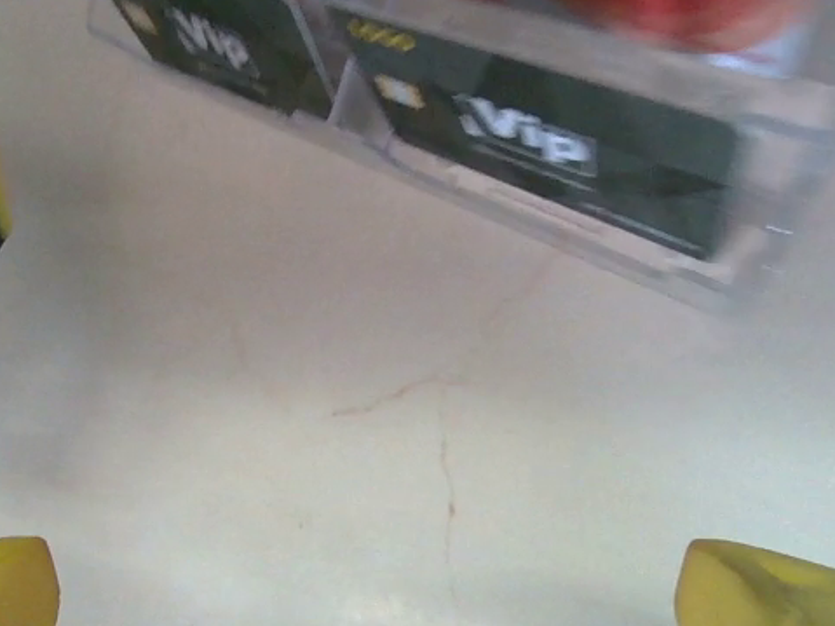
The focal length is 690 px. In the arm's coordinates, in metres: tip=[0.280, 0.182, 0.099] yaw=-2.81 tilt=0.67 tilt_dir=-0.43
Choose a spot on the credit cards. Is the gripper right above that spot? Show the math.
Credit cards: at (501, 65)
Going straight down, the gripper lands at: (545, 455)
Offset right in the image ≈ 0.005 m (measured in the arm's xy plane; from this camera angle, the point appears left of the landing spot)
Offset up in the image ≈ 0.081 m
Image right, in the arm's axes = (cos(yaw), sin(yaw)) = (cos(-2.81), sin(-2.81)) = (-0.946, -0.326)
Image up, in the arm's axes = (-sin(yaw), cos(yaw)) = (0.326, -0.946)
Move = offset right * image right + offset up * image up = 0.005 * (-0.946, -0.326) + 0.081 * (0.326, -0.946) = (0.022, -0.078) m
Target = tip + move = (0.280, 0.182) + (0.022, -0.078) = (0.302, 0.104) m
Length of the move = sqrt(0.022^2 + (-0.078)^2) = 0.081 m
Lined up (within 0.02 m)? 0.081 >= 0.02, so no
